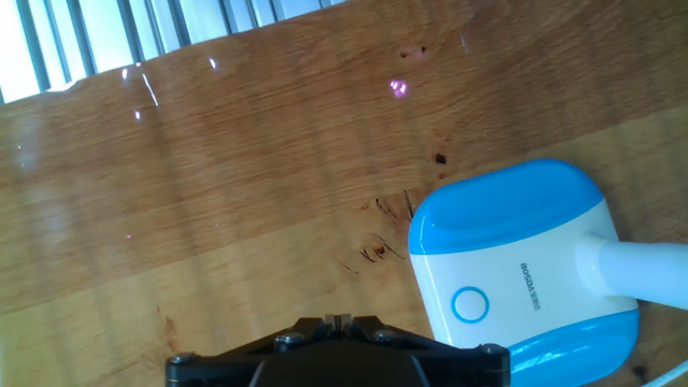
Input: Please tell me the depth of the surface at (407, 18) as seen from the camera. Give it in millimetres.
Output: The surface at (407, 18) is at a depth of 402 mm.
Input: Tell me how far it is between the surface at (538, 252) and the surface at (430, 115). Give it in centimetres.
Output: From the surface at (538, 252) to the surface at (430, 115) it is 13.5 cm.
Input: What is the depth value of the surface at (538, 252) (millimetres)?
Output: Relative to the camera, the surface at (538, 252) sits at a depth of 358 mm.
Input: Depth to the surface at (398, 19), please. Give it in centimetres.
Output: The distance from the camera to the surface at (398, 19) is 40.2 cm.
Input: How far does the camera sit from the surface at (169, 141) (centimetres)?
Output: The depth of the surface at (169, 141) is 39.5 cm.
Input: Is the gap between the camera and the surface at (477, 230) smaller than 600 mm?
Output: yep
